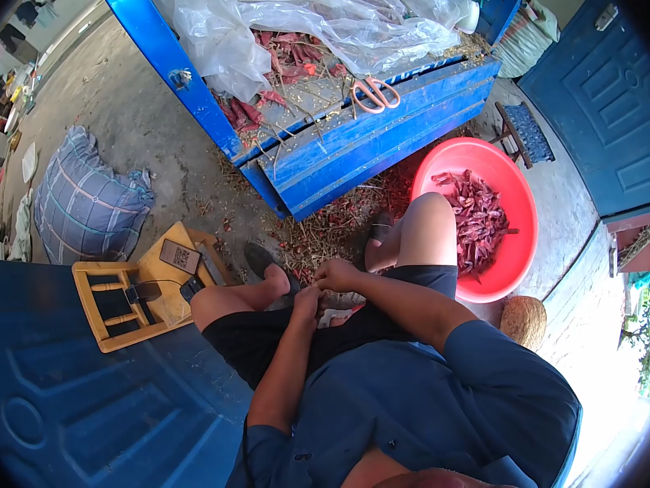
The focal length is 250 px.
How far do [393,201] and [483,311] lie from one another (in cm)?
69.7

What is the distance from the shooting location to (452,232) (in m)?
0.523

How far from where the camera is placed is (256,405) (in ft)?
1.263

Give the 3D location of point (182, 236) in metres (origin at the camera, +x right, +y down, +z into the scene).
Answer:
(-0.454, -0.022, 0.706)

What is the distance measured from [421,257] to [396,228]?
0.510ft

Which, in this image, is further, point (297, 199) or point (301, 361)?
point (297, 199)

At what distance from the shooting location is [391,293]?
0.456 metres

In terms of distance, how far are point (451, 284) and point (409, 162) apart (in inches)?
28.51

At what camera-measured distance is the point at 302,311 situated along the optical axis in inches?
20.19

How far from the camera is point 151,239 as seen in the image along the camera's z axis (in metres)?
1.036

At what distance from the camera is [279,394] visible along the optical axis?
40.3 centimetres

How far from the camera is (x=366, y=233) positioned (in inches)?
40.16

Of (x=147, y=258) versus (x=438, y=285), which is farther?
(x=147, y=258)

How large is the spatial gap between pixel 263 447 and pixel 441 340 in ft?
1.084

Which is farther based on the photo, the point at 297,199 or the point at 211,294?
the point at 297,199

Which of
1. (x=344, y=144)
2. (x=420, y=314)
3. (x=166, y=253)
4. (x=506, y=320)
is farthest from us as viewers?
(x=506, y=320)

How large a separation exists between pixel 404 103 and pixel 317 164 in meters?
0.260

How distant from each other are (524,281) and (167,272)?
1650mm

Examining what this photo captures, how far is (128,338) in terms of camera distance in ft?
1.725

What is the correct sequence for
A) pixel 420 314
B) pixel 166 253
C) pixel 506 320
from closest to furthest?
pixel 420 314 < pixel 166 253 < pixel 506 320

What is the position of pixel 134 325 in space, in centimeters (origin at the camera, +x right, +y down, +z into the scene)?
(-60.0, 26.1, 58.6)

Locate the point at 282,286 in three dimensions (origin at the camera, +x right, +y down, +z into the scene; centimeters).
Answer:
(-15.0, 15.3, 87.3)

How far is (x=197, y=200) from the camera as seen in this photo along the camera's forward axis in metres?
1.037
